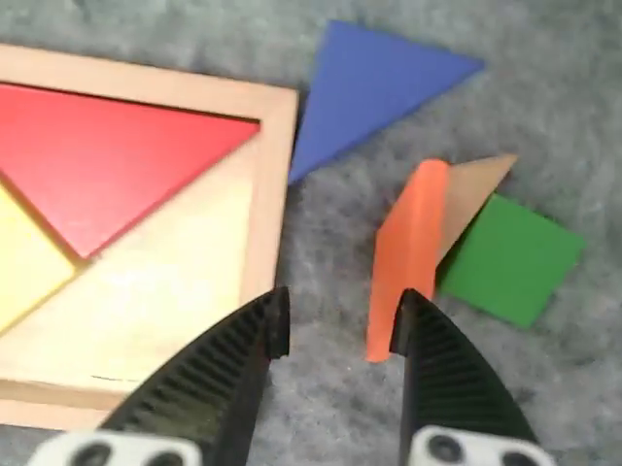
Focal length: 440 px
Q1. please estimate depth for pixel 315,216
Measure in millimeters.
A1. around 144 mm

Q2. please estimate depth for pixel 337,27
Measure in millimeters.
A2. around 124 mm

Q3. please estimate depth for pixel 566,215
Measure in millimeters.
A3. around 147 mm

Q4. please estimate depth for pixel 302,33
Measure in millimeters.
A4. around 132 mm

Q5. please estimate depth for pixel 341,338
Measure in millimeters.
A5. around 154 mm

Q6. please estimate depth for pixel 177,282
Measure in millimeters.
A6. around 143 mm

